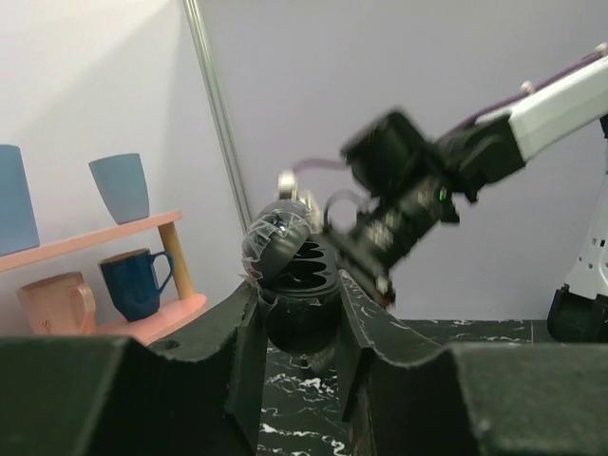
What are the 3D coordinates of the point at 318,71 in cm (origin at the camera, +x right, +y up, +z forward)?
(3.1, 37.6, 86.8)

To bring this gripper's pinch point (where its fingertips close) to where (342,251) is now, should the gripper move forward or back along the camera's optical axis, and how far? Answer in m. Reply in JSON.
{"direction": "forward", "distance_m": 0.167}

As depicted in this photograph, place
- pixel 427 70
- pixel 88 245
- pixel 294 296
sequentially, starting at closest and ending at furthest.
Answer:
pixel 294 296
pixel 88 245
pixel 427 70

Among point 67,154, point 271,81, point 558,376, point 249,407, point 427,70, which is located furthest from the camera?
point 271,81

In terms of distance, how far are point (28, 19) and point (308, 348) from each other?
0.85 m

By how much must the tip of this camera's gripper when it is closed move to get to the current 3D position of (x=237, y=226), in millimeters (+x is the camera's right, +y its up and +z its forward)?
(-192, 33, 920)

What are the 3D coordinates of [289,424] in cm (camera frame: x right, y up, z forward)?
(-2.5, -30.1, 57.5)

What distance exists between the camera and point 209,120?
1.01 m

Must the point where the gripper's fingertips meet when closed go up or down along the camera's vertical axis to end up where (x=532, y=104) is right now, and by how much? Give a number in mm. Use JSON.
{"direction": "up", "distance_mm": 143}

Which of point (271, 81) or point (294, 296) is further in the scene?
point (271, 81)

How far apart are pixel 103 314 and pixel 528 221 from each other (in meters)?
0.86

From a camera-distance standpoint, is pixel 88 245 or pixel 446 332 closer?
pixel 88 245

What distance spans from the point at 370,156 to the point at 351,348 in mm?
278

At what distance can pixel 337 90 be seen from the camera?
85.7 cm

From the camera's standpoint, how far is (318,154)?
0.92 m

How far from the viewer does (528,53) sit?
66.9cm

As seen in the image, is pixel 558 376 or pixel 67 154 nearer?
pixel 558 376

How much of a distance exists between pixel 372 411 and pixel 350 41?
888 mm

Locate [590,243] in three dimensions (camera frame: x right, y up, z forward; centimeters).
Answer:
(33.7, -1.4, 43.3)

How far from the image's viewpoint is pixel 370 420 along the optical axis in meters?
0.06

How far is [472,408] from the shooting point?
0.104 feet

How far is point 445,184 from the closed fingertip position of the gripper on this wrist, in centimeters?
24.5

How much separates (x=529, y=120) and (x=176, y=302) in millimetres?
616

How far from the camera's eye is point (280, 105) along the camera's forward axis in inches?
36.97

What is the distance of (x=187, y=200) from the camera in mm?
928

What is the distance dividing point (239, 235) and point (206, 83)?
42.7 cm

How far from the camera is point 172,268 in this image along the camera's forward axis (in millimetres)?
673
